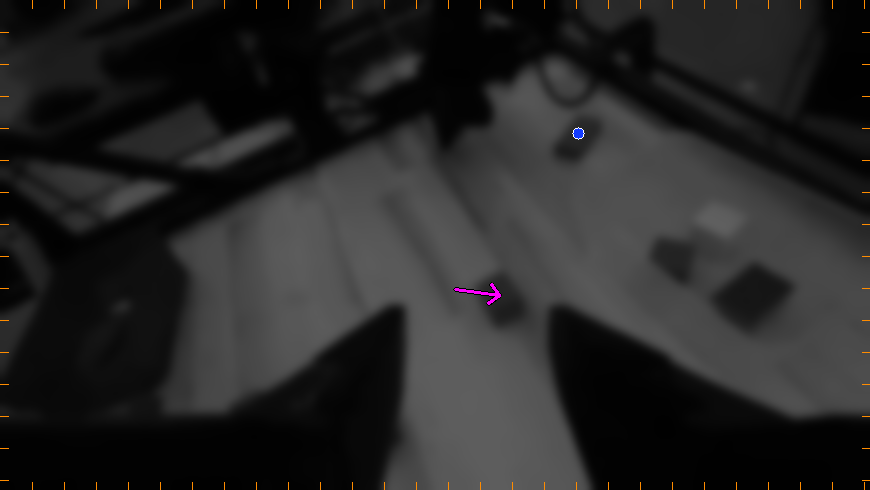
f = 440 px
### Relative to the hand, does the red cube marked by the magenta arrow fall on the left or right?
right

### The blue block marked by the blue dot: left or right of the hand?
right

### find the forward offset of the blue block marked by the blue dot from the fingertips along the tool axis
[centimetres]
41.4 cm

